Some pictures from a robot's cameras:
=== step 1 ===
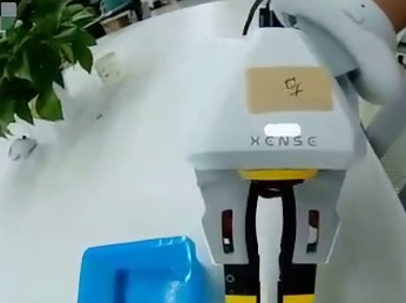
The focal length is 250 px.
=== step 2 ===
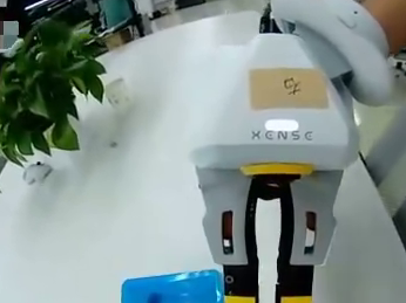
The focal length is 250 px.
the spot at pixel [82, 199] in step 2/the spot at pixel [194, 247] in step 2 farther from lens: The spot at pixel [82, 199] in step 2.
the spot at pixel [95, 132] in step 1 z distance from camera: 48.5cm.
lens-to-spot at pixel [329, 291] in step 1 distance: 17.4cm.
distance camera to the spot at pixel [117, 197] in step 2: 43.2cm.
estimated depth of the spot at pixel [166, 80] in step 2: 76.0cm.
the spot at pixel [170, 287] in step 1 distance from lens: 21.9cm.
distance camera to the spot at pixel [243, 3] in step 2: 450.7cm.
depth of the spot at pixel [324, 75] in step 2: 7.4cm.
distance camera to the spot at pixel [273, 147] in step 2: 7.5cm.
